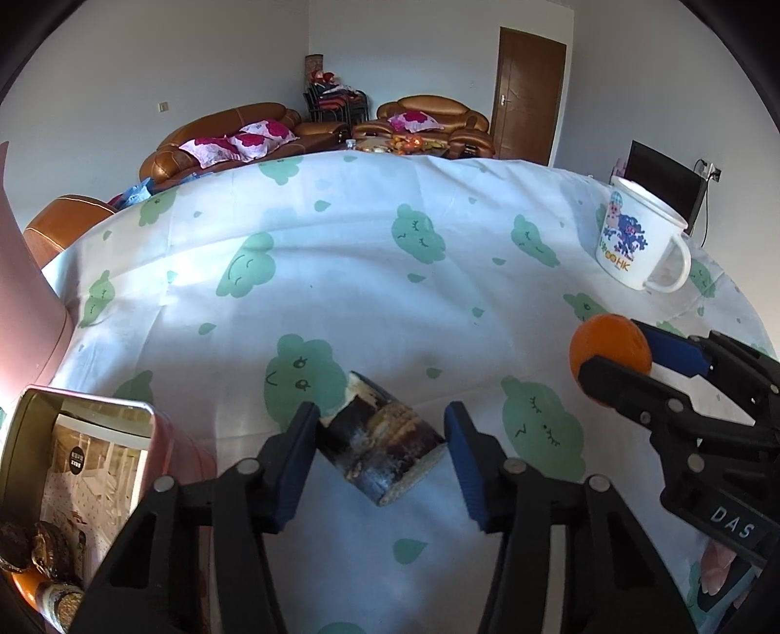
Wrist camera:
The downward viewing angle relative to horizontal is 44°.
